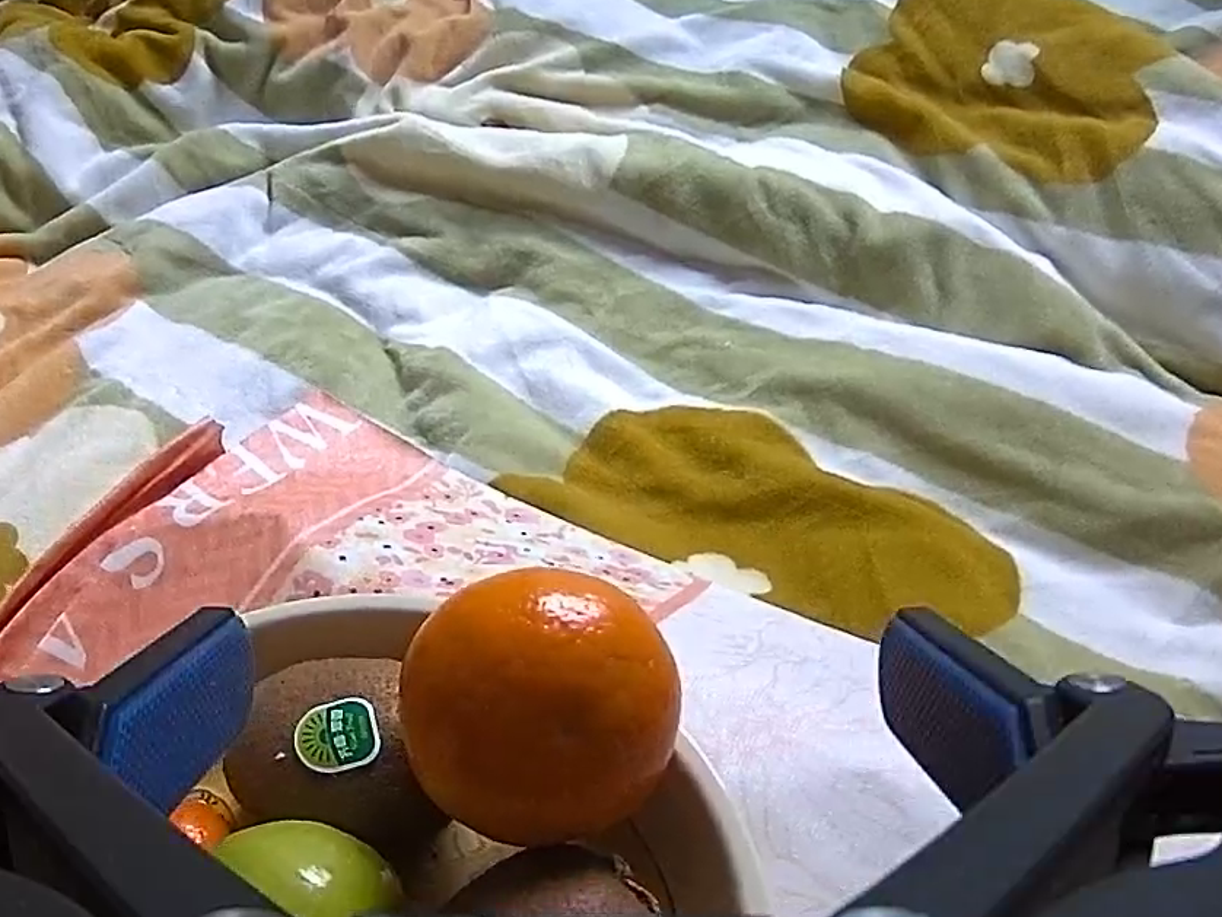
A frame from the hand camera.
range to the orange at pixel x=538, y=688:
218 millimeters.
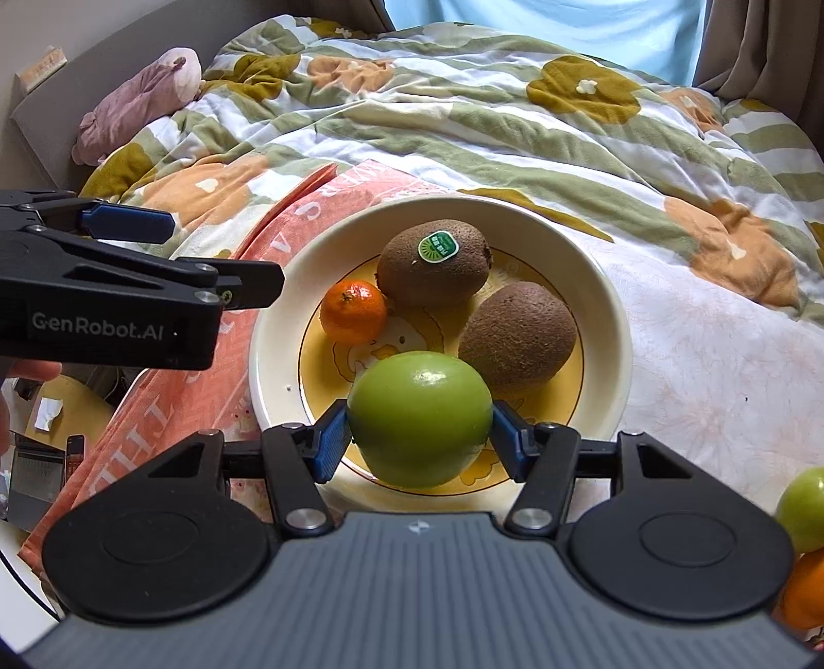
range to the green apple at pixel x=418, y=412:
113 millimeters.
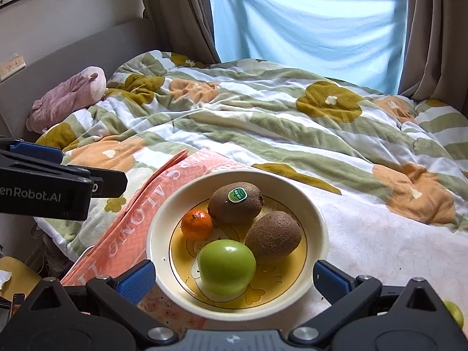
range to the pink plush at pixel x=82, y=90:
806 millimeters.
